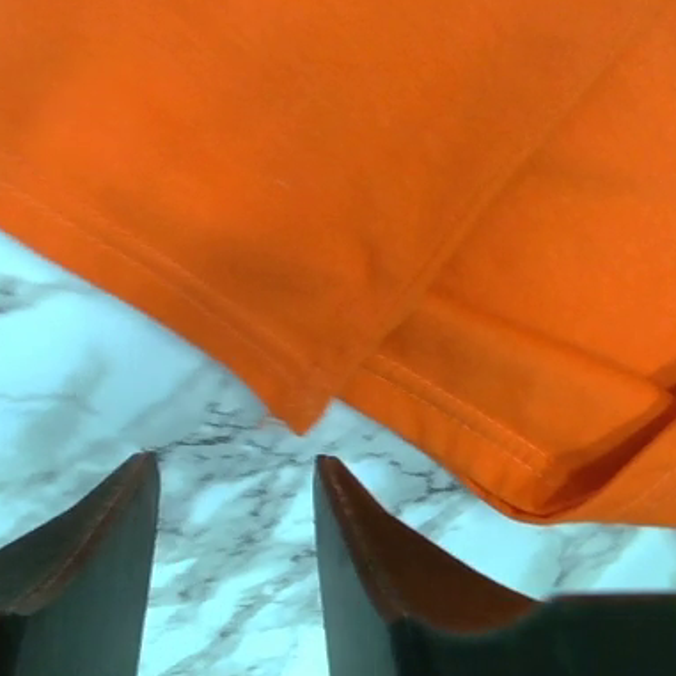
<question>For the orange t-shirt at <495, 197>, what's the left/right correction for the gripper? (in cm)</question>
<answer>right by 6.6</answer>
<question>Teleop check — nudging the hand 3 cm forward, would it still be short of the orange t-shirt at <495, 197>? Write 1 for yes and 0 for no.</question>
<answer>1</answer>
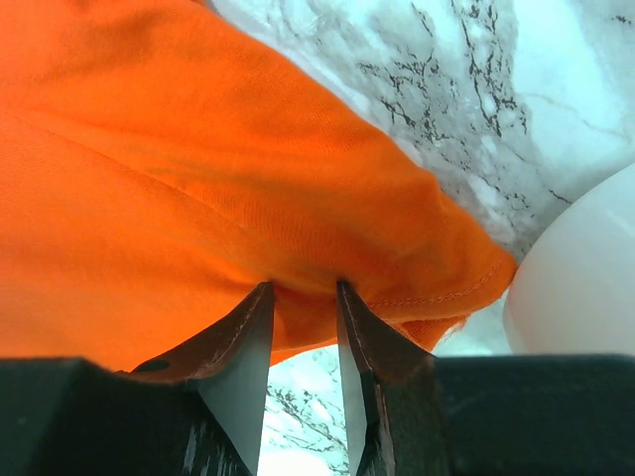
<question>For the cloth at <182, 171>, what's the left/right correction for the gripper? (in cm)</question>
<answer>left by 4.5</answer>
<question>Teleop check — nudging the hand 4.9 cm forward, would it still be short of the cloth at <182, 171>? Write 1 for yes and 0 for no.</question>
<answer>0</answer>
